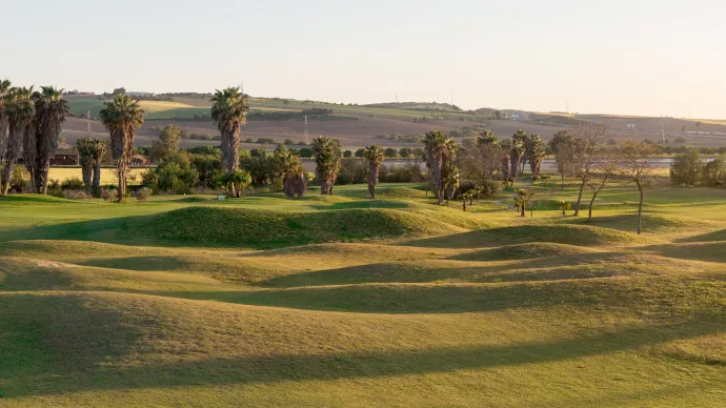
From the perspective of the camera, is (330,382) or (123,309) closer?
(330,382)

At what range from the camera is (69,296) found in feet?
64.6

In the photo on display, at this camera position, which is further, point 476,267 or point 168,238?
point 168,238

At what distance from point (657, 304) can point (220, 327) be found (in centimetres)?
1187

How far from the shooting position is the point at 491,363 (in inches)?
663

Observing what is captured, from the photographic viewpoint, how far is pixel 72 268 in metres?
26.7

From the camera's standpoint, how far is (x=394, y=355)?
16688mm

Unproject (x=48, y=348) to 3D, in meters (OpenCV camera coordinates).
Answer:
(-6.53, 3.01, 16.20)

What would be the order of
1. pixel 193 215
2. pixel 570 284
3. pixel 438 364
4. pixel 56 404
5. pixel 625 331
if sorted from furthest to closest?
pixel 193 215, pixel 570 284, pixel 625 331, pixel 438 364, pixel 56 404

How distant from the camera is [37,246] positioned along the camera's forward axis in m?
34.2

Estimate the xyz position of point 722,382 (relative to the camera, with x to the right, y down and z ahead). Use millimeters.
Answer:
(7524, 3734, 16328)

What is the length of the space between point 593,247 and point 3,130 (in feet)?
206

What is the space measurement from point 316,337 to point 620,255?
1802 centimetres

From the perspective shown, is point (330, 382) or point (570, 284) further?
point (570, 284)

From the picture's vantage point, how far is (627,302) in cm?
2156

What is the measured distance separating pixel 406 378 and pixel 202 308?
6096 millimetres

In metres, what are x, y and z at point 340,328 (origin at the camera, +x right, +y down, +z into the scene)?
(-0.53, 2.91, 18.17)

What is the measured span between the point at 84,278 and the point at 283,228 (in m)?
22.9

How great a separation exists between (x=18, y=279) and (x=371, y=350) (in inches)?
546

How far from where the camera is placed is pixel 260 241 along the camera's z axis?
45688mm

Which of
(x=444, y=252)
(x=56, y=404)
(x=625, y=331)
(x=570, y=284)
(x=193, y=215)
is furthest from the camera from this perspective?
(x=193, y=215)

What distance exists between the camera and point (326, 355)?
16297 mm

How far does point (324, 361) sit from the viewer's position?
1602 cm
